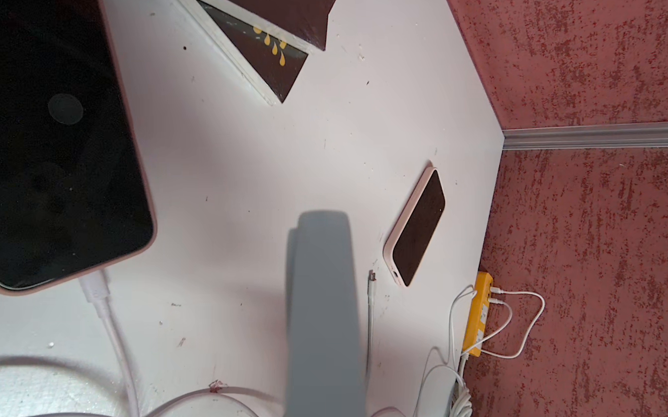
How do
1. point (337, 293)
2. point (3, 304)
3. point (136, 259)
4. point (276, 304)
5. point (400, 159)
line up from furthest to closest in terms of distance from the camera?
point (400, 159)
point (276, 304)
point (136, 259)
point (3, 304)
point (337, 293)

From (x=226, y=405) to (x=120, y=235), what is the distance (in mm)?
148

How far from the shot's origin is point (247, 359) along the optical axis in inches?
10.05

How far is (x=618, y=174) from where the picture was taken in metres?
0.67

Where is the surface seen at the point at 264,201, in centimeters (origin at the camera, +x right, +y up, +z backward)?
(-5.4, 0.5, -25.5)

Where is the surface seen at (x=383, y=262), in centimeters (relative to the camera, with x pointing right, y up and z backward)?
(5.9, -6.1, -40.4)

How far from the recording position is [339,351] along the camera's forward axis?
0.06 m

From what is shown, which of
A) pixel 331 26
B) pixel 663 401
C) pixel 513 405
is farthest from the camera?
pixel 513 405

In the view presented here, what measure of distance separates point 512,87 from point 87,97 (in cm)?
69.3

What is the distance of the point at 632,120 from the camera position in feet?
2.12

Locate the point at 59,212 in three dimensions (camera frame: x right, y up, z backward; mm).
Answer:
(-129, -2, -152)

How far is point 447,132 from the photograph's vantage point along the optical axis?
0.51 meters

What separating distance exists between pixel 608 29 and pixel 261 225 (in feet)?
1.80

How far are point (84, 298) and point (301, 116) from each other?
0.621 ft

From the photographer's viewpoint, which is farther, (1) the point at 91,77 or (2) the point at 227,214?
(2) the point at 227,214

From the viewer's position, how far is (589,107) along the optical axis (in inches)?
25.48

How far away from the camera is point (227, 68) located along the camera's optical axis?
0.731ft

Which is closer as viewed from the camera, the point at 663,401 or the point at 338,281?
the point at 338,281

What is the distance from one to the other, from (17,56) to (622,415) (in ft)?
2.75

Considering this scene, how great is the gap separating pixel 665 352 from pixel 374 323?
1.723 feet

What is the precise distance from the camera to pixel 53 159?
149 millimetres

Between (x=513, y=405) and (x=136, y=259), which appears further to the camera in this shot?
(x=513, y=405)

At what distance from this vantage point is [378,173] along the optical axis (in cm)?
37.6
